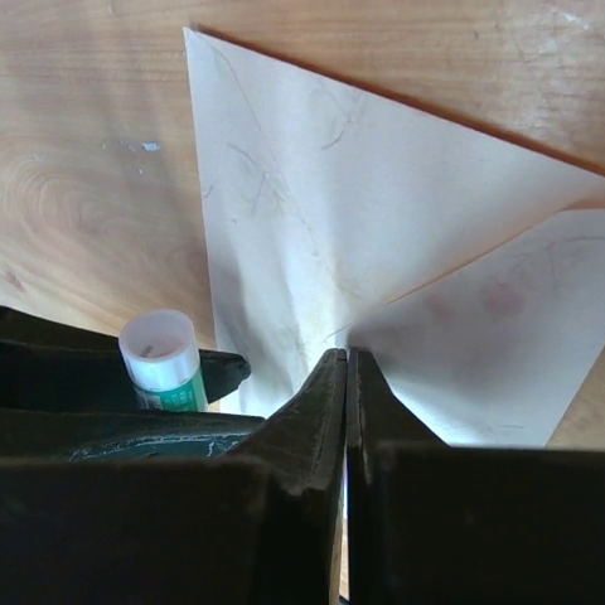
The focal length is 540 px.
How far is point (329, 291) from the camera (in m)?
0.144
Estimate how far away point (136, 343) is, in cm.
14.2
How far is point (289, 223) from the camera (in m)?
0.140
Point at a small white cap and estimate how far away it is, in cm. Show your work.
Position in the image: (156, 339)
Edge pixels: (148, 313), (173, 388)
Size in pixels = √((173 - 148)² + (388 - 313)²) = 79 px
Actual size ≈ 2.2 cm
Distance = focal length × actual size / size in pixels = 540 × 2.2 / 79 = 15.0 cm
